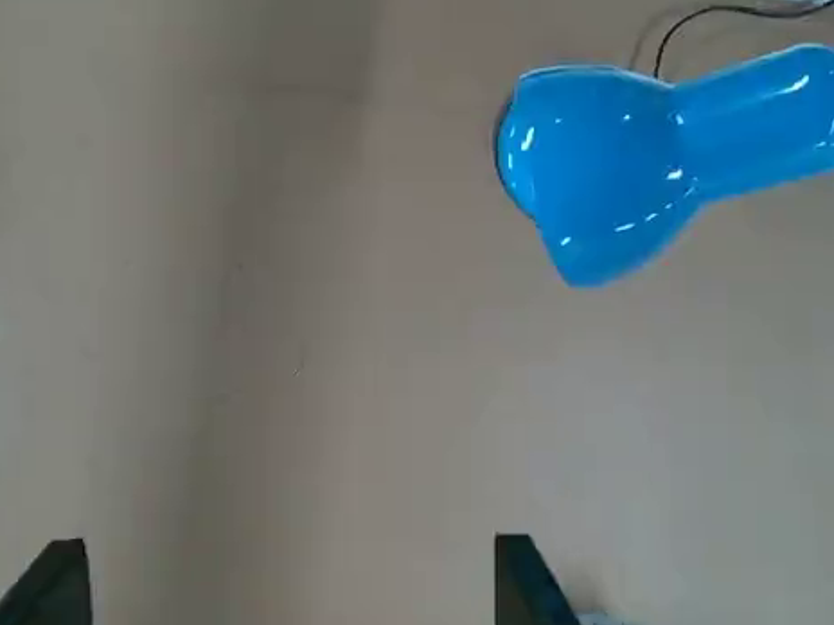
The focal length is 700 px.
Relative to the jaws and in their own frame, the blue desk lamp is 151 mm to the right, 97 mm up and 147 mm forward.
